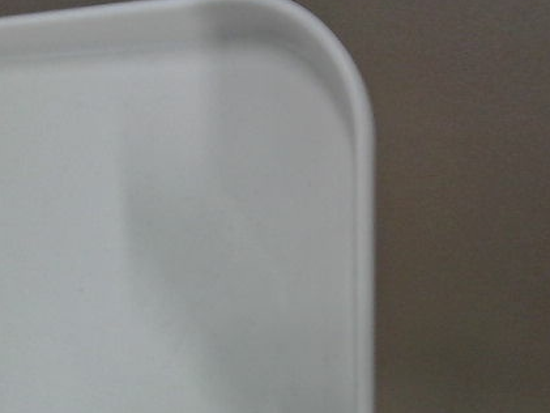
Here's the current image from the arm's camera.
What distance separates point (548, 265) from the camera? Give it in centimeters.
The depth is 20.8 centimeters.
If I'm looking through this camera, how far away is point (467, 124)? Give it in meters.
Approximately 0.209 meters.
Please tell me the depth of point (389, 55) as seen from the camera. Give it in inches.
Point (389, 55) sits about 8.5 inches away.
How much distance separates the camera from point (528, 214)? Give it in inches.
8.2 inches.
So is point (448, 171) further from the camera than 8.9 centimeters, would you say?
Yes
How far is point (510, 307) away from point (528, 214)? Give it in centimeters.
~3.5 centimeters
